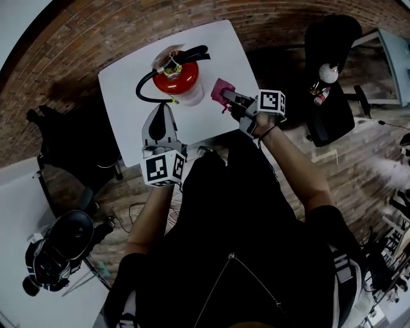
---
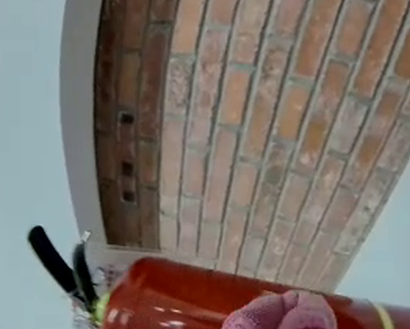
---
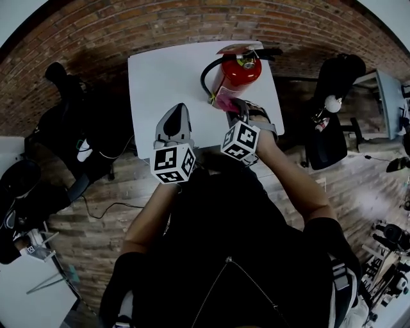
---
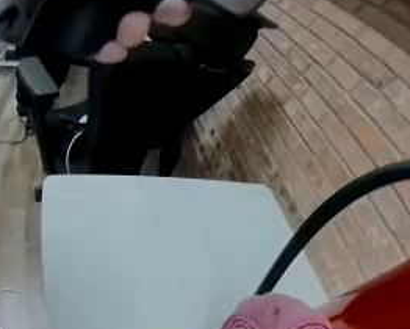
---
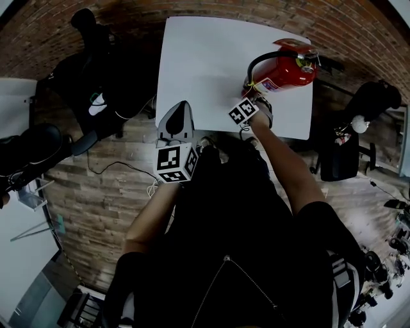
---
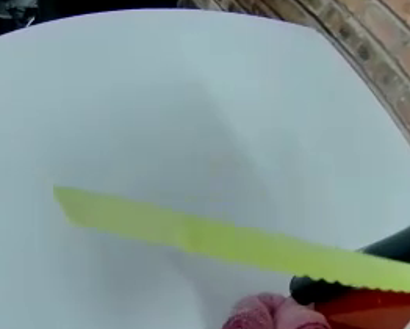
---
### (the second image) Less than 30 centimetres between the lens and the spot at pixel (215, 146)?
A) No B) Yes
A)

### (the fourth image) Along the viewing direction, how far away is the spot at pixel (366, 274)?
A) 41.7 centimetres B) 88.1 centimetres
A)

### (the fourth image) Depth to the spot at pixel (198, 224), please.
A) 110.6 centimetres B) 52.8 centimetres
B)

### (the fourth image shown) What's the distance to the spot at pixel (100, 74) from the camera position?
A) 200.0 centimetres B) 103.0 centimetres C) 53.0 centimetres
C)

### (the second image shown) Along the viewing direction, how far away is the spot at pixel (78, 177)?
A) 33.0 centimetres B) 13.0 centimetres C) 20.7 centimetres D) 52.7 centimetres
D)

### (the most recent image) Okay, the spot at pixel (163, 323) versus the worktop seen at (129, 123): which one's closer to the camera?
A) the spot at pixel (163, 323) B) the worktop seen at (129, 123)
A)

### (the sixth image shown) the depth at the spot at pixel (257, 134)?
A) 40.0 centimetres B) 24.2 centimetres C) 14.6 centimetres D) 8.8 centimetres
B)

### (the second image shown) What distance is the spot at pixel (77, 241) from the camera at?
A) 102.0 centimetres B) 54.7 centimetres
B)

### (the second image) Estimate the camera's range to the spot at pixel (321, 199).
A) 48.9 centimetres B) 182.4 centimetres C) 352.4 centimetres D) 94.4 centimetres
A)

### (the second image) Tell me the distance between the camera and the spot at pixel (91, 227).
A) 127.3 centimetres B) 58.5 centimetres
B)

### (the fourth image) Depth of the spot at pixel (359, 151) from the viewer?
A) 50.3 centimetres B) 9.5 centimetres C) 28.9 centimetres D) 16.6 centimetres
A)

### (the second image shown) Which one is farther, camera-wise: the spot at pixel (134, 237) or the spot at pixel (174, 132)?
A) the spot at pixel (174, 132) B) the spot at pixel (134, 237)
B)

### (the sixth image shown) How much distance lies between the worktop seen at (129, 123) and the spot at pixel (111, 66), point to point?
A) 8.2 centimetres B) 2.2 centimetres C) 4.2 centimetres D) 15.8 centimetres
A)

